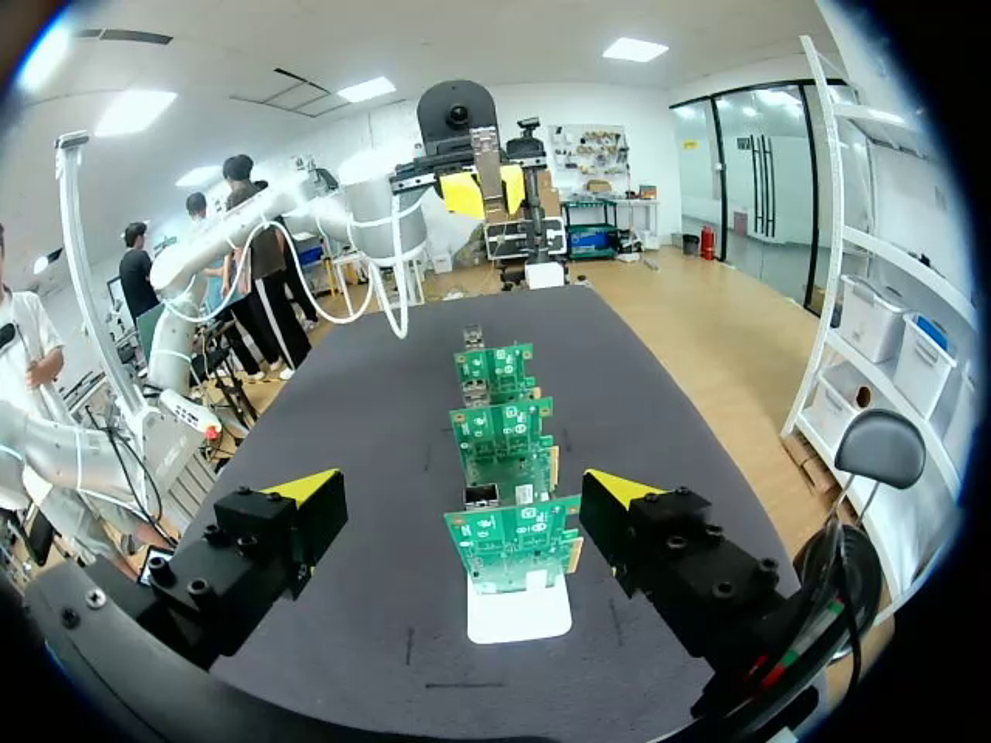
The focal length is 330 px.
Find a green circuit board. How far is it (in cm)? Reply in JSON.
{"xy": [493, 378], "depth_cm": 27.9}
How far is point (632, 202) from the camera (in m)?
3.515
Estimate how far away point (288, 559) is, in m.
0.060
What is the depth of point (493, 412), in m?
0.203
